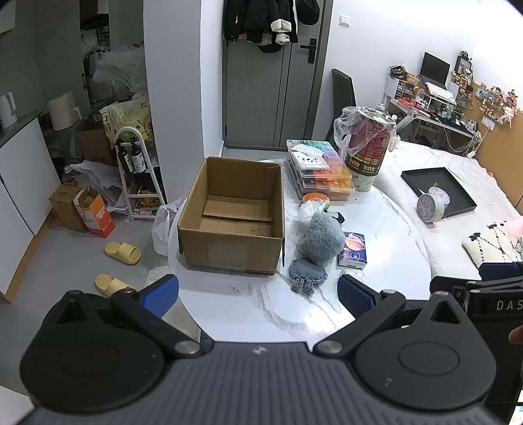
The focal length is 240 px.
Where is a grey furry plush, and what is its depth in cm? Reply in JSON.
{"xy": [324, 239], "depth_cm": 38.5}
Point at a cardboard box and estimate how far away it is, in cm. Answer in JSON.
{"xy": [231, 225], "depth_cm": 47.9}
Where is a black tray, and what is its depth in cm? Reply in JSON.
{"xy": [422, 179], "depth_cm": 114.8}
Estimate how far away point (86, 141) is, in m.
1.322
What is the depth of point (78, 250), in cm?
120.0
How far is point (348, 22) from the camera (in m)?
1.331
